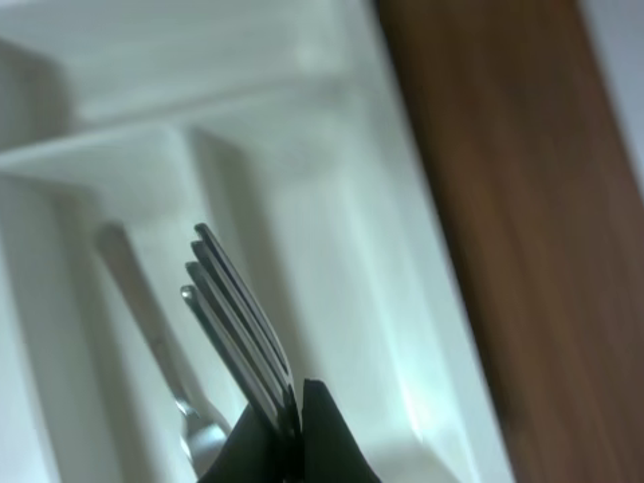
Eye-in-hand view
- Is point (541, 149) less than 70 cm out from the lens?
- Yes.
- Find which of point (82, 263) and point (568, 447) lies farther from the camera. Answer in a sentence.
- Seen from the camera, of point (82, 263) and point (568, 447) the further one is point (568, 447).
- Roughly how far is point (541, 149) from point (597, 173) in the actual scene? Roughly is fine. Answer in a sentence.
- Measured point to point, point (541, 149) and point (597, 173) are 5 cm apart.
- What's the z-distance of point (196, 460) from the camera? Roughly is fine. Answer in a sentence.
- Point (196, 460) sits 25 cm from the camera.
